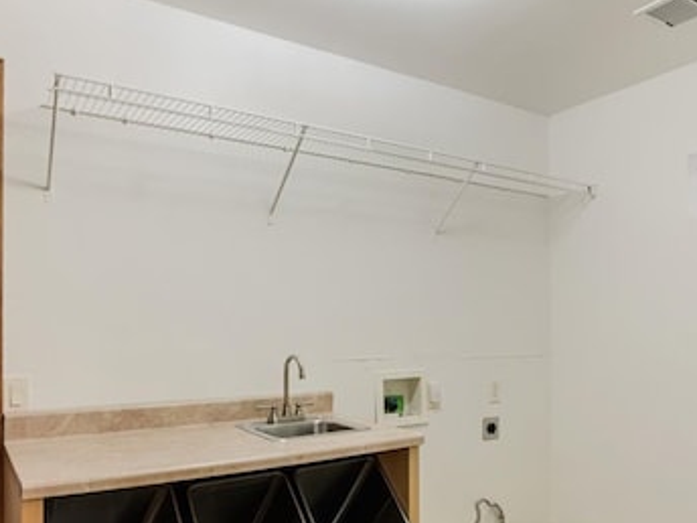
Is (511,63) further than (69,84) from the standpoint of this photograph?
Yes

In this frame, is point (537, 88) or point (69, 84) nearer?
point (69, 84)

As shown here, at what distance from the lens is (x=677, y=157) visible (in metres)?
2.86

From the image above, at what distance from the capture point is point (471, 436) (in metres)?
2.98

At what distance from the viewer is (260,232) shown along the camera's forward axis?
8.22ft

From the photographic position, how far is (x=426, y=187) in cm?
300

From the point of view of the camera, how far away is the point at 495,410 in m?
3.08

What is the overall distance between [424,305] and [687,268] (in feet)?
4.06

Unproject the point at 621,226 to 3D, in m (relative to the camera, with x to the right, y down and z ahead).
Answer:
(1.41, -0.17, 3.07)

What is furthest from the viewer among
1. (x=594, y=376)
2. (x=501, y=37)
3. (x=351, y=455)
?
(x=594, y=376)

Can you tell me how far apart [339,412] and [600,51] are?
197 centimetres

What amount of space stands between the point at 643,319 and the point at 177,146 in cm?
231

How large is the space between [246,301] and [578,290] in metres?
1.87

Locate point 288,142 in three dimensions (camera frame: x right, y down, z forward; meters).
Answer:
(-0.25, -0.49, 2.59)

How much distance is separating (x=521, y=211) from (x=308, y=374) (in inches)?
62.5

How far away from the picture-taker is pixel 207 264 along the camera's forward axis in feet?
7.79

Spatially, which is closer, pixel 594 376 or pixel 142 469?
pixel 142 469

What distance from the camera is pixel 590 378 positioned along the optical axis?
314 centimetres

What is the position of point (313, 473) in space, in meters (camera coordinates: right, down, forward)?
(-0.13, 0.80, 2.16)

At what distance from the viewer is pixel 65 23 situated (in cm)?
220

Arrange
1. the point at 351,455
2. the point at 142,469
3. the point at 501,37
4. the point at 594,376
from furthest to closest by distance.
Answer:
the point at 594,376 > the point at 501,37 > the point at 351,455 > the point at 142,469

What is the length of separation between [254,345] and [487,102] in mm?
1833

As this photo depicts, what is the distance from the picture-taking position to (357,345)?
2688mm
